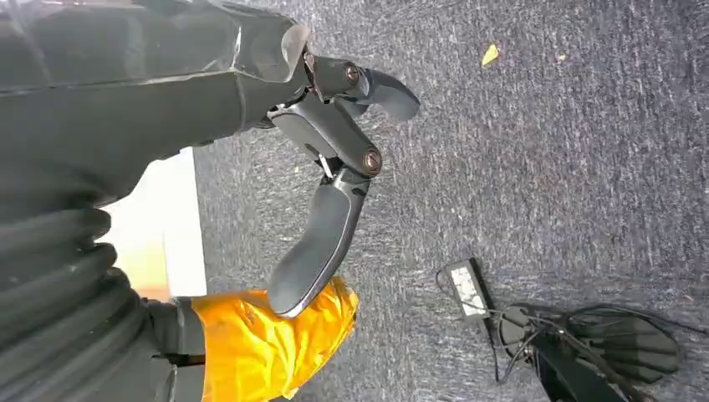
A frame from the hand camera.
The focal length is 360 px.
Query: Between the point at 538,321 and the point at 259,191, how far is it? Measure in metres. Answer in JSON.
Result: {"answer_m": 0.793}
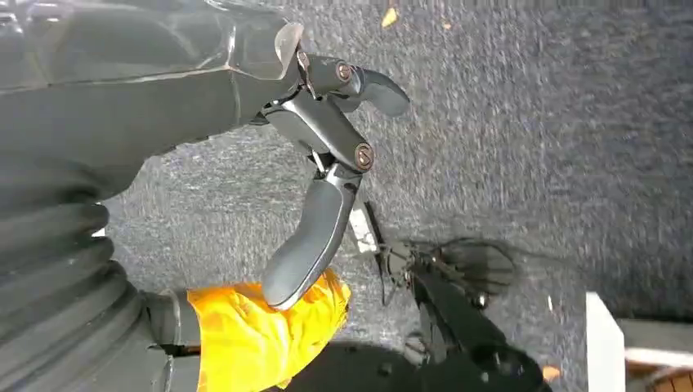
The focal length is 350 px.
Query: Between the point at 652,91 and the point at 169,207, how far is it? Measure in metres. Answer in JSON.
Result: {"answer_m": 1.133}
